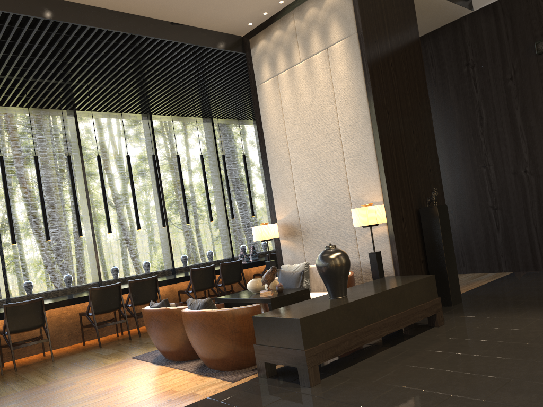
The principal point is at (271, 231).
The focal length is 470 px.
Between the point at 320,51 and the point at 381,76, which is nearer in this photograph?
the point at 381,76

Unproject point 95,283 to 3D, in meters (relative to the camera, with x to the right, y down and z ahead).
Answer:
(-3.19, 0.94, 8.49)

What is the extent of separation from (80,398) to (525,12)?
7.67 m

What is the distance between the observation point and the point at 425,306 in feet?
15.0

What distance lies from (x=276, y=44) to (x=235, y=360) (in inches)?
176

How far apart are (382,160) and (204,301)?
2.69 meters

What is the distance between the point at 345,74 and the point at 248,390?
3934mm

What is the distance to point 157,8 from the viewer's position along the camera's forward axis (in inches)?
231

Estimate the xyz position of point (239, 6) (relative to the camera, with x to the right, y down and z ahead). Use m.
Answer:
(-0.41, -2.94, 6.14)

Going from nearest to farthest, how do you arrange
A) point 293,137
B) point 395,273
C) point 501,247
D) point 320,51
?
point 395,273, point 320,51, point 293,137, point 501,247

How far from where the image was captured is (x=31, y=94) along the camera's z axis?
7486 mm

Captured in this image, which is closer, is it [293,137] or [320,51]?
[320,51]

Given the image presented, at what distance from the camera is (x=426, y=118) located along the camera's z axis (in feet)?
20.3

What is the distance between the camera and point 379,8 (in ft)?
18.8

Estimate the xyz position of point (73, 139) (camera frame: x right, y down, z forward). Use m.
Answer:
(-3.63, -1.69, 8.63)

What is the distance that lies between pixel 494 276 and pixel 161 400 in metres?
5.66

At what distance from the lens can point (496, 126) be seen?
7380mm

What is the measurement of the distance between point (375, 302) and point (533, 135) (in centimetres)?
464

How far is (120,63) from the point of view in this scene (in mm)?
6840

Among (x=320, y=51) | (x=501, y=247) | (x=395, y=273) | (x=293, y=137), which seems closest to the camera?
(x=395, y=273)

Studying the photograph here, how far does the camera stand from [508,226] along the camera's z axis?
7.41 meters

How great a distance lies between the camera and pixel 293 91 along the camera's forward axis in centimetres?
643

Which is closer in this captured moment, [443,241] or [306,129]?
[443,241]
